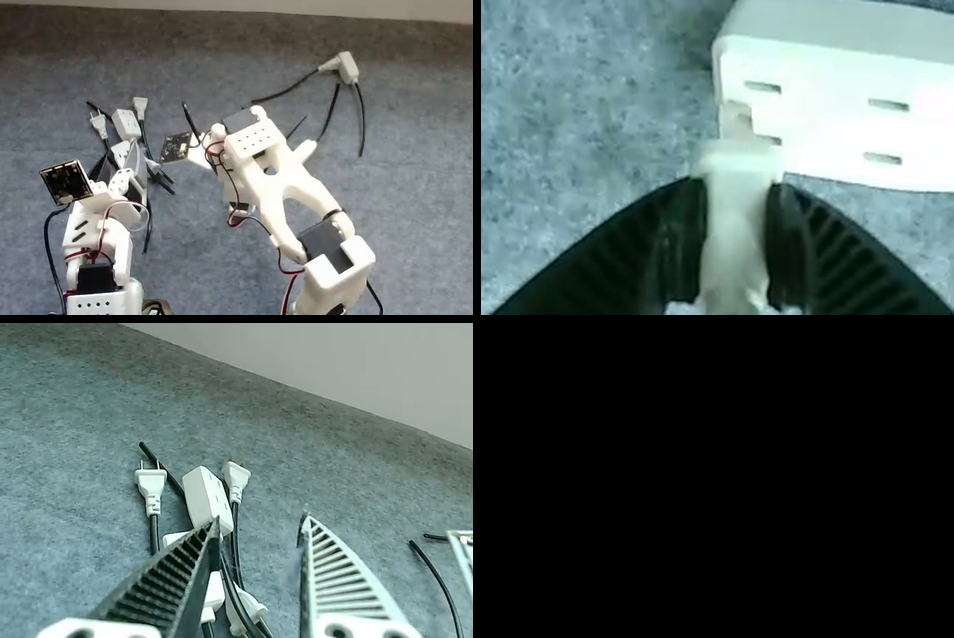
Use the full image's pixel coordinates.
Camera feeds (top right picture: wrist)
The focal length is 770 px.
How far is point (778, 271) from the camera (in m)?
0.12
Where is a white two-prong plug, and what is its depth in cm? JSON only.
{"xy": [731, 279], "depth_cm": 11.9}
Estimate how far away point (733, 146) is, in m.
0.13
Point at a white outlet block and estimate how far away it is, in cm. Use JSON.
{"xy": [871, 99], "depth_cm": 13.1}
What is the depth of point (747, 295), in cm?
11.9
